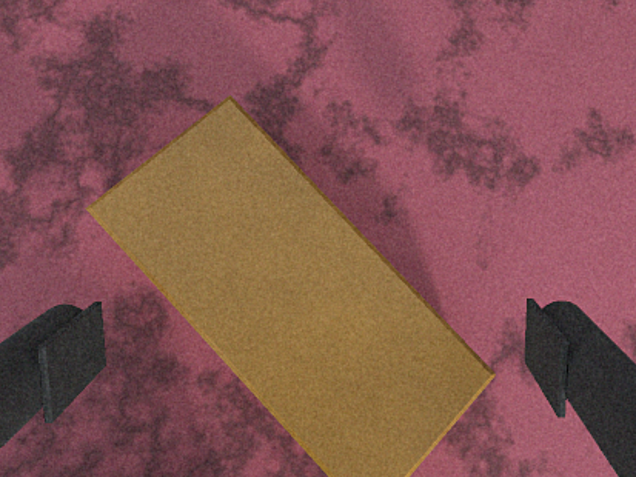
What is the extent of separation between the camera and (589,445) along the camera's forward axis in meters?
0.15

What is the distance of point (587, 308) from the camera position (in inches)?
6.19

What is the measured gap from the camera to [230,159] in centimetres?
13.0

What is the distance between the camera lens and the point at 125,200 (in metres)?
0.13

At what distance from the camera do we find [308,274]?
128 millimetres

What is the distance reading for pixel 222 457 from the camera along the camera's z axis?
0.15 meters

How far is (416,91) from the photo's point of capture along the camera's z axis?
0.16 metres

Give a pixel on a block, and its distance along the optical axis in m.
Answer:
(296,302), 0.127 m
